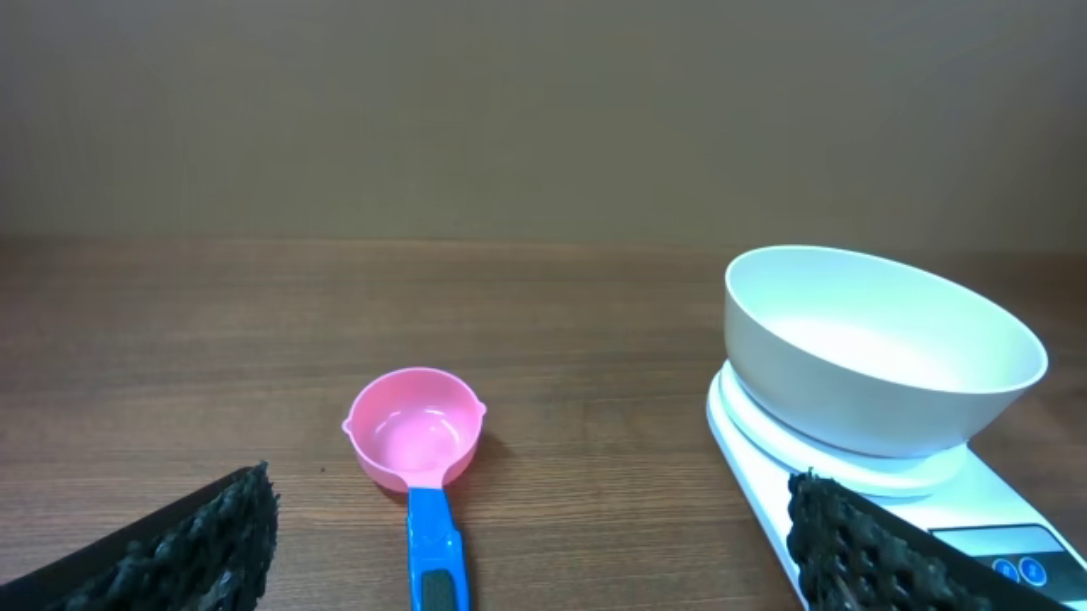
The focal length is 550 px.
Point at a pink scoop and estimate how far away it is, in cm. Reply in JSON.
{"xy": [413, 423], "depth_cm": 34.3}
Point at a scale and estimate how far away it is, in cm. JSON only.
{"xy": [941, 491], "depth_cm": 30.3}
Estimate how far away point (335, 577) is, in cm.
26.2
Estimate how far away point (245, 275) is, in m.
0.513
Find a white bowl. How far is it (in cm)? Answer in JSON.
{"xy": [880, 357], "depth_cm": 37.3}
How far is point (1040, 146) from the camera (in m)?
0.627
